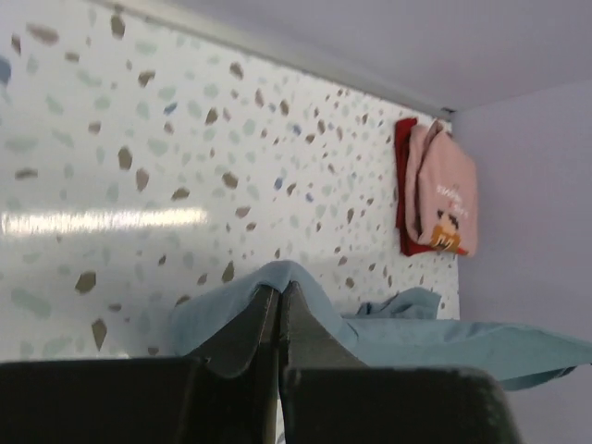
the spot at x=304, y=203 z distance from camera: 48.3 centimeters
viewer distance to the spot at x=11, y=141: 26.6 centimeters
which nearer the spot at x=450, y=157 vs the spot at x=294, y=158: the spot at x=294, y=158
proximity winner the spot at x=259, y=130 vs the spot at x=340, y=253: the spot at x=259, y=130
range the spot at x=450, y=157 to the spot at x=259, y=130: 41.5 centimeters
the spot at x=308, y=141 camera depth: 49.1 centimeters
